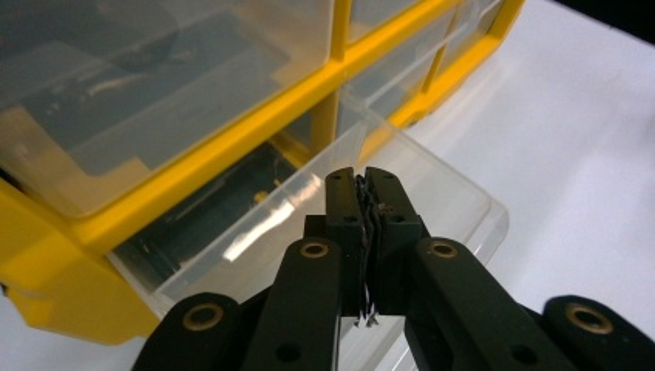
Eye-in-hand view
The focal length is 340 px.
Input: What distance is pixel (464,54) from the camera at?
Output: Around 31.2 cm
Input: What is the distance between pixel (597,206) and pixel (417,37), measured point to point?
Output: Around 20.8 cm
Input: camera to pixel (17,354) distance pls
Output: Around 18.2 cm
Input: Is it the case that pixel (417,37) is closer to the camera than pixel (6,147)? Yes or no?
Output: No
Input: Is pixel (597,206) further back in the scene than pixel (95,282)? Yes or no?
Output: Yes
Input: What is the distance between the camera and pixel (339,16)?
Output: Around 13.2 cm
